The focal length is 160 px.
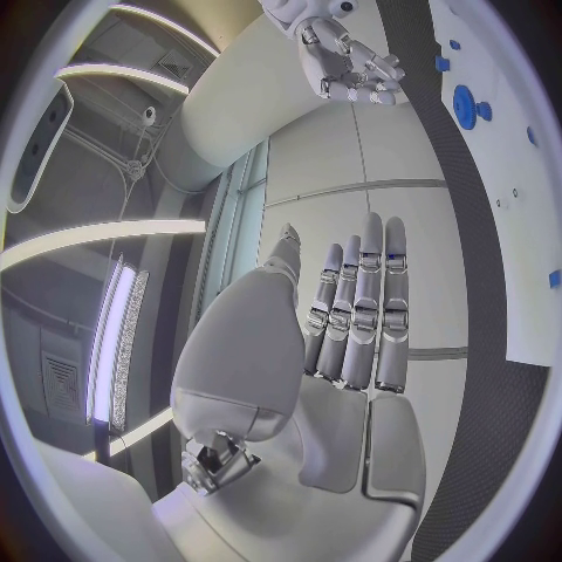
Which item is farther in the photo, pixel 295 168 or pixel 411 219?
pixel 295 168

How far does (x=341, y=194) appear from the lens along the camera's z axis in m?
0.964

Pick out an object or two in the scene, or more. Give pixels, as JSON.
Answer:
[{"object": "gear", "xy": [465, 105]}, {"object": "board", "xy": [533, 317]}]

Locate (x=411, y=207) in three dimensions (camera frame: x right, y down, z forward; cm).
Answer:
(76.1, -35.6, 72.7)

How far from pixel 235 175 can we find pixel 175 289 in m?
1.430

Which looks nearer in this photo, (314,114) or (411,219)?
(411,219)

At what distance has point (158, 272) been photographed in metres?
1.463

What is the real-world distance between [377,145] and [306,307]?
3.389ft

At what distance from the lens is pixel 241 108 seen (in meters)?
0.890

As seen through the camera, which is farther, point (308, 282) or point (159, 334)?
point (159, 334)

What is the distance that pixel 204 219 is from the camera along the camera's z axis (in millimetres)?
1671

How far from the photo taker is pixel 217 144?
114.2 cm

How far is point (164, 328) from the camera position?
1.490 metres

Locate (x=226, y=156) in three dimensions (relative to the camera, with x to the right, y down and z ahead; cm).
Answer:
(-54.5, -96.5, 128.5)

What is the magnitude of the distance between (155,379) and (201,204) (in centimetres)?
177.5

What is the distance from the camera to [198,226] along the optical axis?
4.478 ft

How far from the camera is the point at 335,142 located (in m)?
1.008

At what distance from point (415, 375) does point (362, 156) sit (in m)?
1.141
